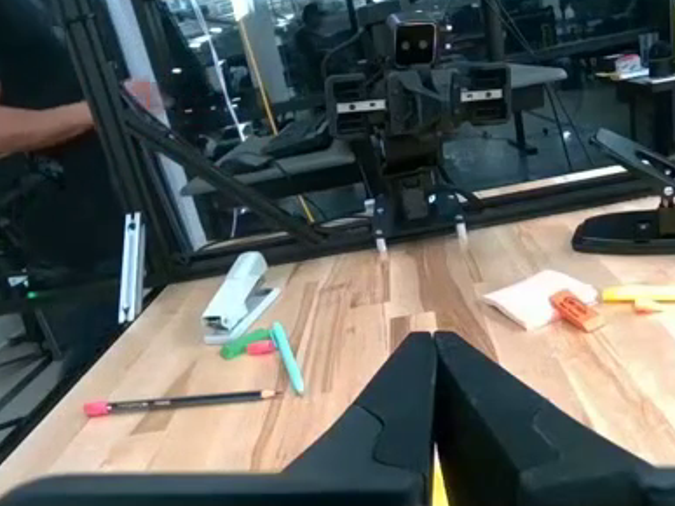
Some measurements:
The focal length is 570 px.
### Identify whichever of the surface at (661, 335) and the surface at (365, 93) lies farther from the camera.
The surface at (365, 93)

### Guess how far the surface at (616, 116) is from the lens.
130.5 in

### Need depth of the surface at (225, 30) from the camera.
143.8 in

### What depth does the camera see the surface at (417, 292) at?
23.6 in

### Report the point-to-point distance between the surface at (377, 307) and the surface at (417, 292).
1.9 in

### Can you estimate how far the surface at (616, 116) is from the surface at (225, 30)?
97.8 in

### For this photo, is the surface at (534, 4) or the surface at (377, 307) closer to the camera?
The surface at (377, 307)

